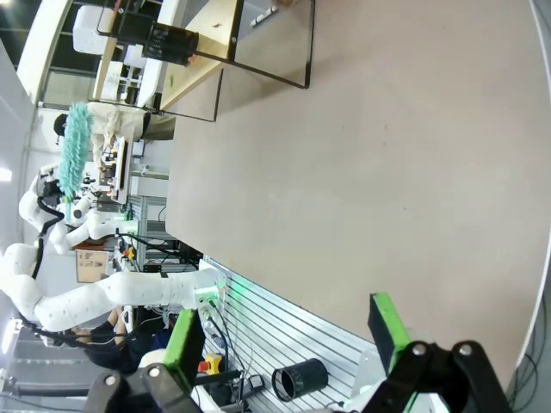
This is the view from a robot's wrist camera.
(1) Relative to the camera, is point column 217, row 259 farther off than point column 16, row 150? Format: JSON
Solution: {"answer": false}
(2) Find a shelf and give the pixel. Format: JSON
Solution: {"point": [214, 44]}
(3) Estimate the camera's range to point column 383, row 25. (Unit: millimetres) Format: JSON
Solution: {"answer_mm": 384}
